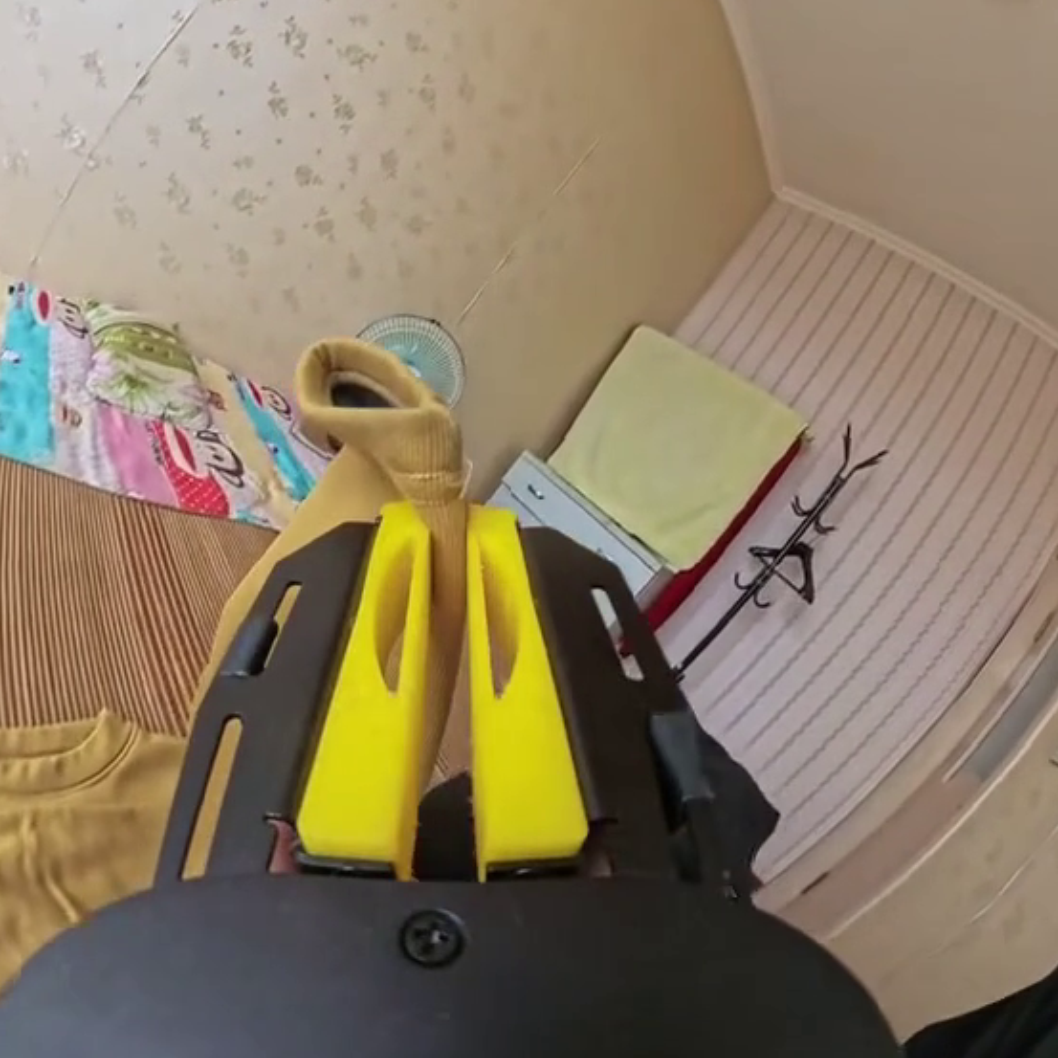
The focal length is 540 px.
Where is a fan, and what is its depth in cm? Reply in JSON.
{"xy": [427, 349], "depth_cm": 225.7}
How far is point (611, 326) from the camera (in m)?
3.466
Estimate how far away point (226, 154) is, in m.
1.680
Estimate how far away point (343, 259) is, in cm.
224.0
